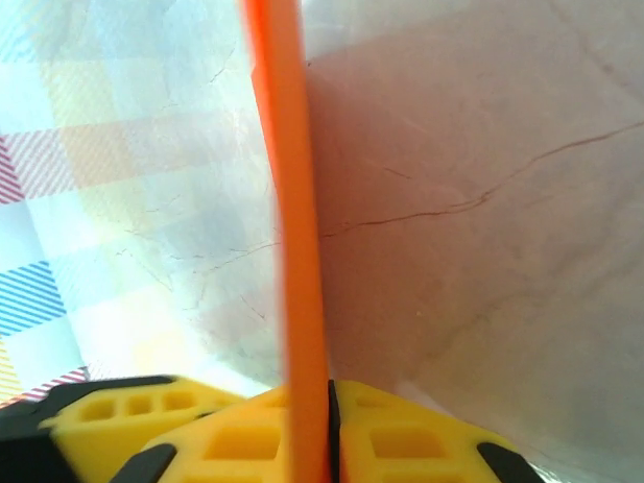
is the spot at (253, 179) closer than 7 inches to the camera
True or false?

true

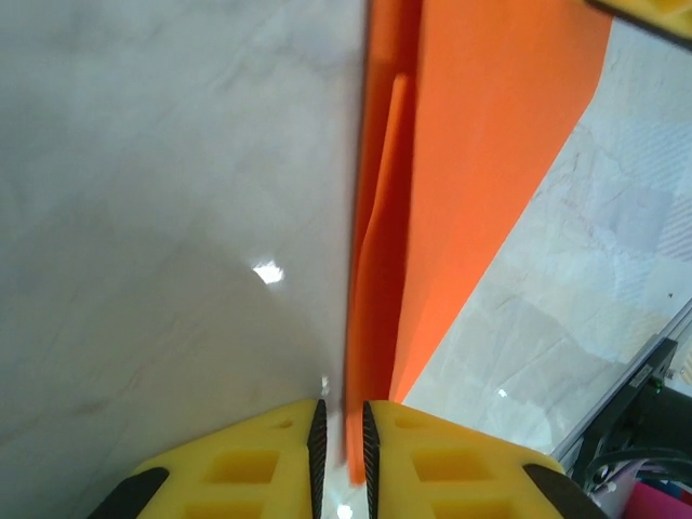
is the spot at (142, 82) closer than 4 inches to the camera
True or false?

true

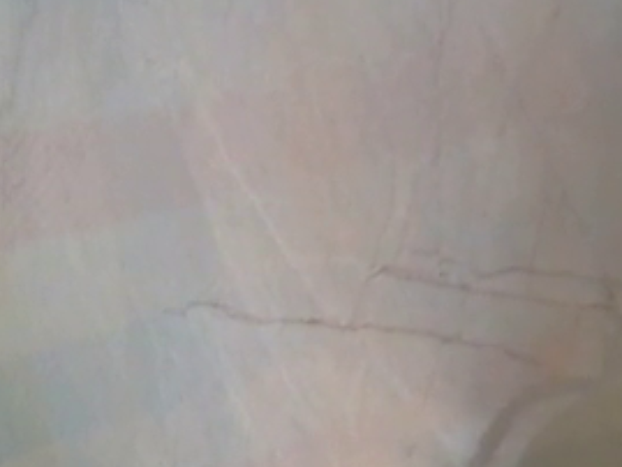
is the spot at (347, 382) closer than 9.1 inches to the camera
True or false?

true

